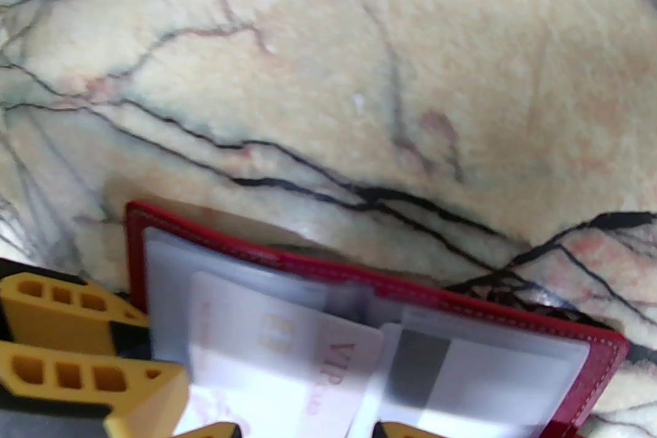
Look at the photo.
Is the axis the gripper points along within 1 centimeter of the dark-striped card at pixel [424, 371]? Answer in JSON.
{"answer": false}
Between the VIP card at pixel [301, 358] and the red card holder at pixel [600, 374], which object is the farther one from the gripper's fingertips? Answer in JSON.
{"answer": "red card holder"}
